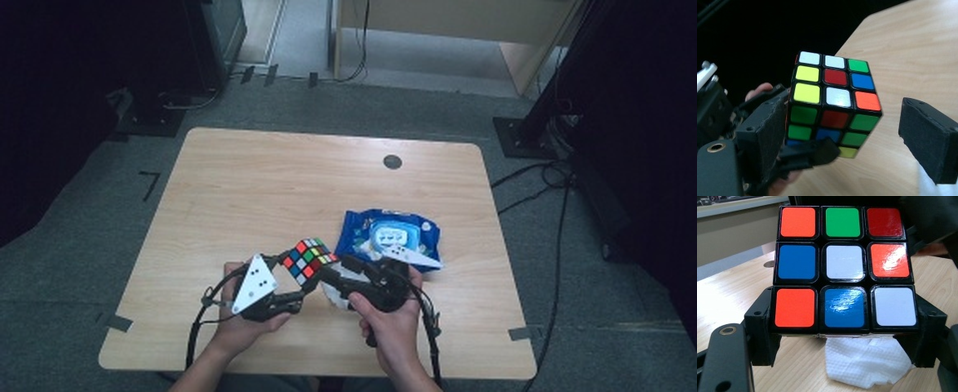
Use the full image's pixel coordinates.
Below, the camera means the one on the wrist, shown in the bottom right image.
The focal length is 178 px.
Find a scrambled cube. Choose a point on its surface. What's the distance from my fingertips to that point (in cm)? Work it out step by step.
Where the fingertips would meet: at (833, 297), depth ≈ 11.2 cm
Scrambled cube: at (843, 269), depth ≈ 8.2 cm
Ahead = object depth - fingertip depth = 8.2 - 11.2 = -3.0 cm
Right of the fingertips ≈ 0.2 cm
Down from the fingertips ≈ -1.3 cm
Total distance = √(ahead² + right² + down²) = √((-3.0)² + 0.2² + (-1.3)²) = 3.3 cm
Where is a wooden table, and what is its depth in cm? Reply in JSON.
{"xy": [697, 306], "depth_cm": 34.4}
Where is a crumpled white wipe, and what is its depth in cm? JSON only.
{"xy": [866, 362], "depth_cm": 20.7}
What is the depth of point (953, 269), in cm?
38.1
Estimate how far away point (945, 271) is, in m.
0.375
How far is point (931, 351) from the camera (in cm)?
7.7
